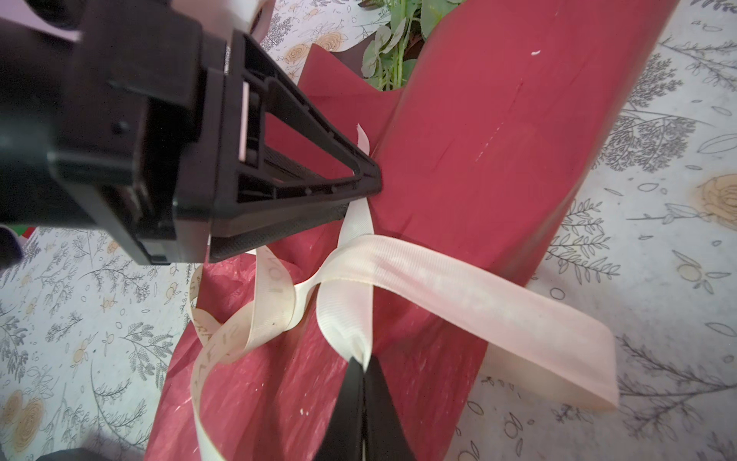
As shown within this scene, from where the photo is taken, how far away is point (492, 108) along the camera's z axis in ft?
0.391

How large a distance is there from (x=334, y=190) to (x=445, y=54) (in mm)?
92

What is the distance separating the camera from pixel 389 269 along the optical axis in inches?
4.02

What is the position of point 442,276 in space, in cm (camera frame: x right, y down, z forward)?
(3.0, 1.8, 9.8)

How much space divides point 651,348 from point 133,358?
0.351 meters

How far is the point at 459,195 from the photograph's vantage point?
0.115m

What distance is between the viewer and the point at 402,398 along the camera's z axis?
10.0cm

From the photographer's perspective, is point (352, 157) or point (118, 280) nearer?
point (352, 157)

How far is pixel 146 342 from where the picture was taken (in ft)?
0.737

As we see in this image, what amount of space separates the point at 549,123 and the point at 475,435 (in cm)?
14.1

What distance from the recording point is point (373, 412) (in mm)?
67

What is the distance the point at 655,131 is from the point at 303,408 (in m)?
0.233

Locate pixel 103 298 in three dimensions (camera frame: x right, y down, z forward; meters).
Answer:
(-0.270, 0.072, 0.267)

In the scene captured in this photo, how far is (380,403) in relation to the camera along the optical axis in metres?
0.070

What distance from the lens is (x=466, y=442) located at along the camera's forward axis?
12.7cm

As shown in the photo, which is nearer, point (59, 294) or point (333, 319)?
point (333, 319)
